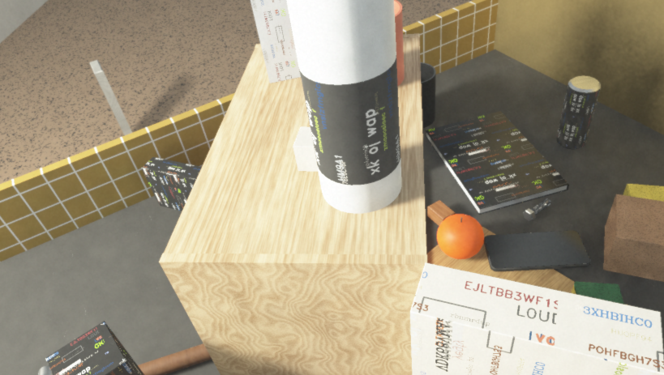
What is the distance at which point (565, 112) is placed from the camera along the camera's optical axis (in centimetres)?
95.6

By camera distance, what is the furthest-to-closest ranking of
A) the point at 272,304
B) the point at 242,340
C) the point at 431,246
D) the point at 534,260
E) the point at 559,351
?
the point at 431,246, the point at 534,260, the point at 242,340, the point at 272,304, the point at 559,351

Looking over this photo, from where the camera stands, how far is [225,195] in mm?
583

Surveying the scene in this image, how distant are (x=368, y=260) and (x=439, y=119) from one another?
2.276 ft

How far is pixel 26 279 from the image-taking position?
3.006ft

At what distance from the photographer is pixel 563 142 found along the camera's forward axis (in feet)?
3.254

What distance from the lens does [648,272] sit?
75.7 centimetres

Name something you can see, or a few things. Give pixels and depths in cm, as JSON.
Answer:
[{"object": "book", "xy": [494, 162], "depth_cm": 97.3}, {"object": "box", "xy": [639, 238], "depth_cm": 72.8}, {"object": "bolt", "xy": [536, 210], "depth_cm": 87.2}, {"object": "phone", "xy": [536, 251], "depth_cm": 81.3}]

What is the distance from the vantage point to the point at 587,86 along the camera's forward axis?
0.912 meters

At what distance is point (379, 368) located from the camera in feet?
2.028

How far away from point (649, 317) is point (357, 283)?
24.7cm

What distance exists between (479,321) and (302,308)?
20.0 centimetres

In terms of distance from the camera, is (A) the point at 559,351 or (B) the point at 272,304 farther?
(B) the point at 272,304

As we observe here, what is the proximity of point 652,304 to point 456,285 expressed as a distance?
1.494 ft

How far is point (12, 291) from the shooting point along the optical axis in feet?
2.949

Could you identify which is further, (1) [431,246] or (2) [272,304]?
(1) [431,246]

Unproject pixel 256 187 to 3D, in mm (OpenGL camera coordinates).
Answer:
(-86, 0, -587)

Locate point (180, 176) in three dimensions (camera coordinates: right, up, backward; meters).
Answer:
(-0.272, 0.020, -0.921)
